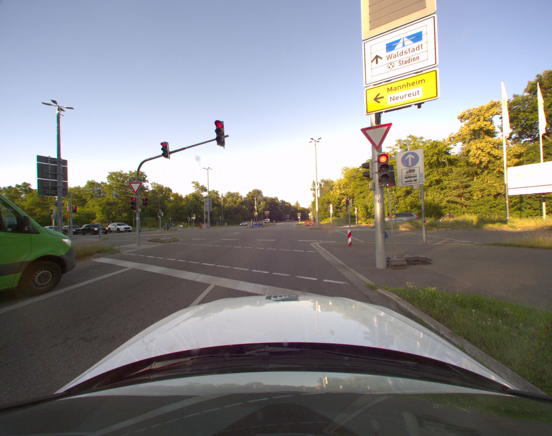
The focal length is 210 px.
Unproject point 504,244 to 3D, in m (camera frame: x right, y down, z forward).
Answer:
(9.45, 1.14, 8.68)

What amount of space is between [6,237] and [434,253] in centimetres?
1132

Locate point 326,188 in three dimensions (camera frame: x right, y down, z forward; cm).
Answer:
(1764, -1064, 7754)

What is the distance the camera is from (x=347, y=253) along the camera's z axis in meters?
8.30

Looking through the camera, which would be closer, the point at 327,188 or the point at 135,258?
the point at 135,258

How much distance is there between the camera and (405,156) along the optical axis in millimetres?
5440

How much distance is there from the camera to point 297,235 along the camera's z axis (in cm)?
1605

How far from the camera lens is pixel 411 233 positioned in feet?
47.9

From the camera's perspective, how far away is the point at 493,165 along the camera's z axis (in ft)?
106

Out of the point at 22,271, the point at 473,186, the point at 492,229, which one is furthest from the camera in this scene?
the point at 473,186

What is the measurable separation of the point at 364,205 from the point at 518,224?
28.4m

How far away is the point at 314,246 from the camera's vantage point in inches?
410

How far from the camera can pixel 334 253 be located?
27.8ft

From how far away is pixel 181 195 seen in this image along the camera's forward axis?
71.8 metres

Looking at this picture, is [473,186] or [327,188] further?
[327,188]

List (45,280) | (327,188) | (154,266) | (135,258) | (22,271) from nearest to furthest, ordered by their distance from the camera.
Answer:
(22,271), (45,280), (154,266), (135,258), (327,188)

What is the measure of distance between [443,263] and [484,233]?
10735mm

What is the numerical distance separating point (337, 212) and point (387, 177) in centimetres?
5641

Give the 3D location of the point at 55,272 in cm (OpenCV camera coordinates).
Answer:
(-509, 125, 469)

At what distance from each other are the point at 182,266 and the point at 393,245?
30.0ft

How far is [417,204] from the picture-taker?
38.1 m

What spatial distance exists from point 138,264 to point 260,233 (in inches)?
534

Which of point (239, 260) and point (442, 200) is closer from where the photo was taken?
point (239, 260)
